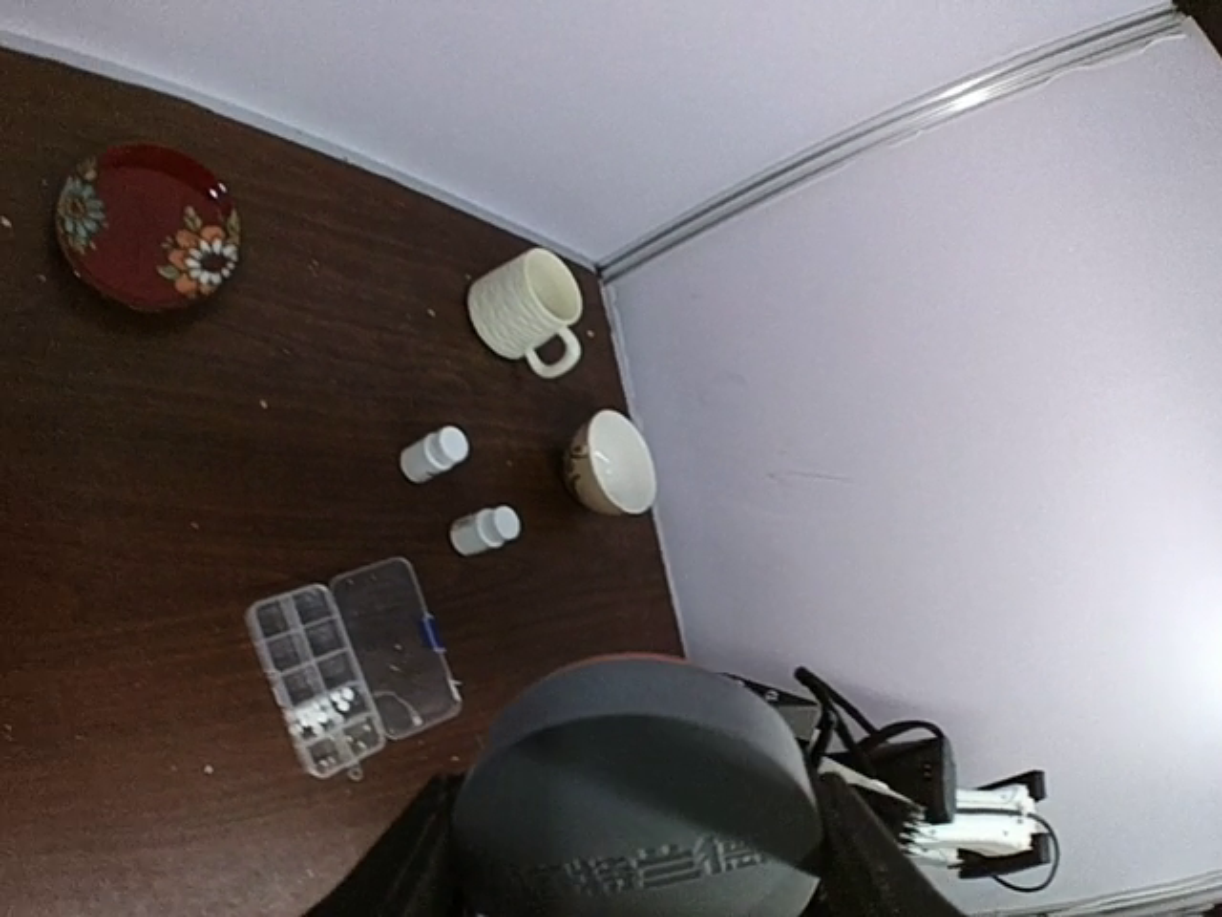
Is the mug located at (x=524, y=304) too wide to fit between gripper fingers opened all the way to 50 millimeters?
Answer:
yep
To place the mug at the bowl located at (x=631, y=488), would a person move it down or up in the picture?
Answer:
down
